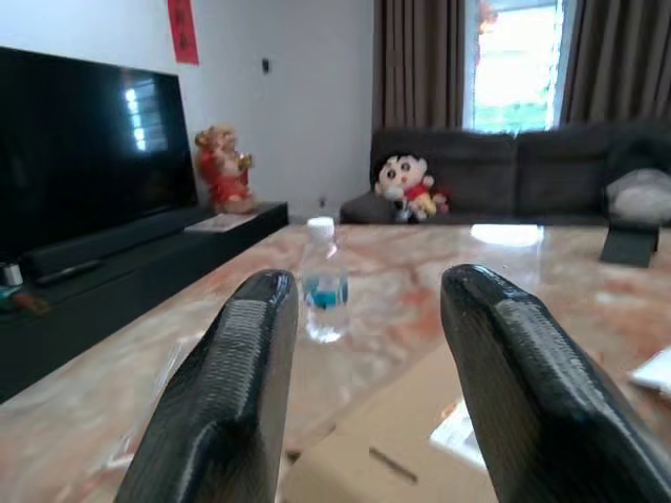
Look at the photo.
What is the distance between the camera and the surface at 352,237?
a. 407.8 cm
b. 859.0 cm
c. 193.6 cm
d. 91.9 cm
d.

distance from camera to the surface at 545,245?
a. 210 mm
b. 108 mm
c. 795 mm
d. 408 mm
c.

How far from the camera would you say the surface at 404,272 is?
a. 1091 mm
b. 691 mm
b.

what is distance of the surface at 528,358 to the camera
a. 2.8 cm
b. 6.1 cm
b.

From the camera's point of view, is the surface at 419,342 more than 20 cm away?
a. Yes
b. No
a.

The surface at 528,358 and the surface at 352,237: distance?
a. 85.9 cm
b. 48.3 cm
a.

